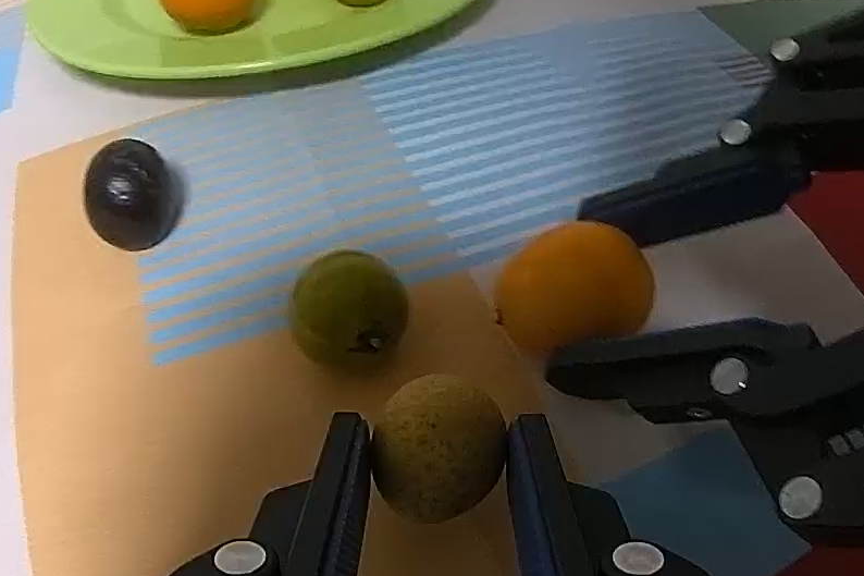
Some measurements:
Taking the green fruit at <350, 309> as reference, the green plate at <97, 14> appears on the left side in the photo.
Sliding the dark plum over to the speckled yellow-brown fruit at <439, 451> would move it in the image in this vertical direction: down.
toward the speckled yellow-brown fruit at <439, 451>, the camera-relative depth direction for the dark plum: closer
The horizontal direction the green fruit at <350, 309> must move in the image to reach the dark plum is left.
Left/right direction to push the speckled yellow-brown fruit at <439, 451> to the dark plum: left.
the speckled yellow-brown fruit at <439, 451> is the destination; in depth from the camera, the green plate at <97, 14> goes closer
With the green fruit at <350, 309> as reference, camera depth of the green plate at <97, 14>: farther.
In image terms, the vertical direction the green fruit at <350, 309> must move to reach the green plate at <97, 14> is up.
